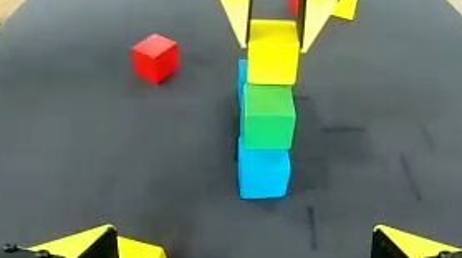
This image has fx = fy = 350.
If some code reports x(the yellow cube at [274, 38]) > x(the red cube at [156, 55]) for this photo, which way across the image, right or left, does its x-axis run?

Right.

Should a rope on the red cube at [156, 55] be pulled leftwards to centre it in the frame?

No.

